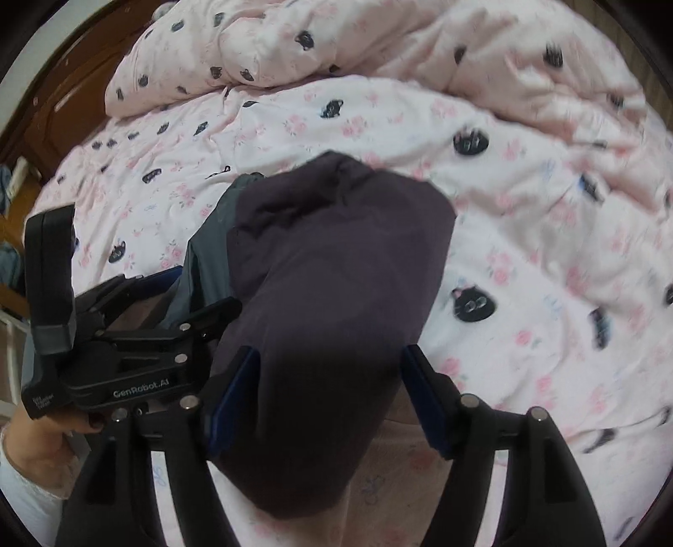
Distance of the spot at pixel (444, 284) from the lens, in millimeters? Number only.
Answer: 157
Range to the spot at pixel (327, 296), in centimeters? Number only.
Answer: 10.4
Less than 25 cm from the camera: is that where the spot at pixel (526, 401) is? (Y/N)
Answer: Y
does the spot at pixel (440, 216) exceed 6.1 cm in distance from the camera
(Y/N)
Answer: Y
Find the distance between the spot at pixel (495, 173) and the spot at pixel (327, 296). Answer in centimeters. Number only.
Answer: 16.8
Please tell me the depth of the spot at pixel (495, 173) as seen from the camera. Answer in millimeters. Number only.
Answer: 158
